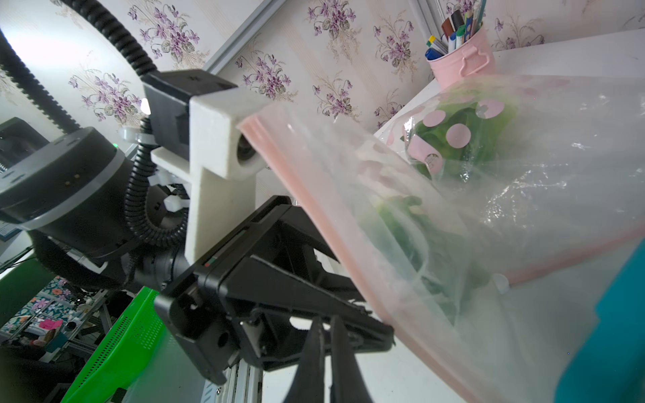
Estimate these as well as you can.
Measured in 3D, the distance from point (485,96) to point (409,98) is forty-eight centimetres.
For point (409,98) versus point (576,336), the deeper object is point (409,98).
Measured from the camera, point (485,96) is twenty-seven centimetres away.
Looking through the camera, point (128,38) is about ten centimetres away.
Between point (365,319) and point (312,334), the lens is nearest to point (312,334).
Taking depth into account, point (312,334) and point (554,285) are twenty-four centimetres apart.
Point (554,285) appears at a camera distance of twenty centimetres.
